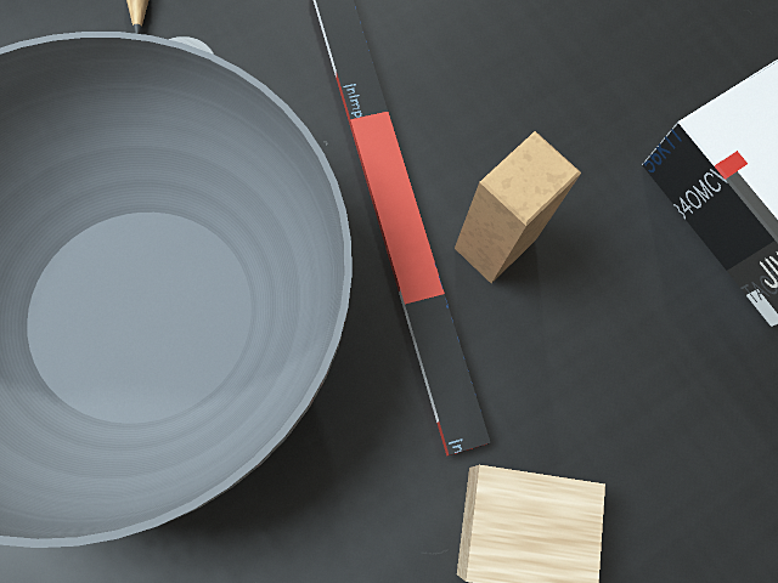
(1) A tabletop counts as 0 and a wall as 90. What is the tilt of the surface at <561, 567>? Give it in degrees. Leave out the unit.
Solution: 0
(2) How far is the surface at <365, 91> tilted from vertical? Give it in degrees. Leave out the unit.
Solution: 90
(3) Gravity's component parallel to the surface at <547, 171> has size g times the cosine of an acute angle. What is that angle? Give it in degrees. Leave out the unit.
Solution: 90
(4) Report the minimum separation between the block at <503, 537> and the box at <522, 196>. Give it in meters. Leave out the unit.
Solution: 0.06
